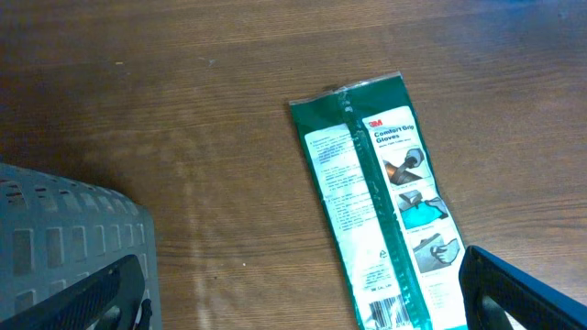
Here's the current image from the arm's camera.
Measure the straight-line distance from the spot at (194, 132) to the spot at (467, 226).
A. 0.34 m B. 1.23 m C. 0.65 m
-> A
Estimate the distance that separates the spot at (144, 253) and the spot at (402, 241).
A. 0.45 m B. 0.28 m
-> B
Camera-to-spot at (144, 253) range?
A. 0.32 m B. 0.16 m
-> A
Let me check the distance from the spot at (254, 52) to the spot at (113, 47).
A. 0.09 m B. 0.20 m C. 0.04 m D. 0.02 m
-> B
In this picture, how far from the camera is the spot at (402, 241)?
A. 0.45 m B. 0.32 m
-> B
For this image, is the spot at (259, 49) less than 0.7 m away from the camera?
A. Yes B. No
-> A
